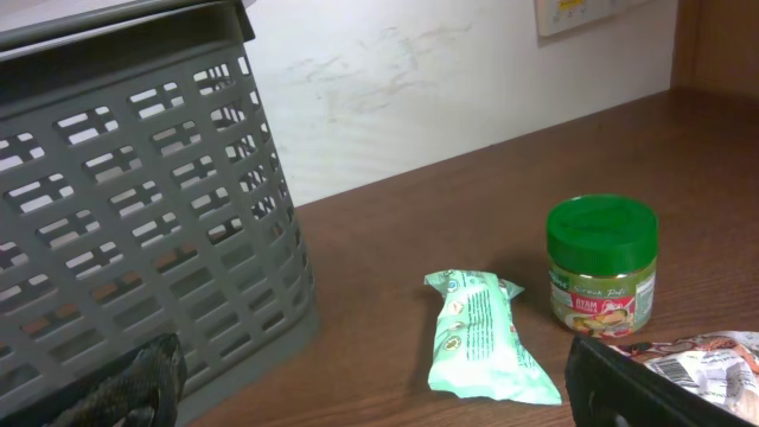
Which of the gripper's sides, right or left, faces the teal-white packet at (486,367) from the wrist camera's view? right
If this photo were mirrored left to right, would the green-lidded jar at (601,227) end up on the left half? yes
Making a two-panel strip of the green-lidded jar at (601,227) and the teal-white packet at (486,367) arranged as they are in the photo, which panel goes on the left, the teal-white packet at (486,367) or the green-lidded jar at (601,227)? the teal-white packet
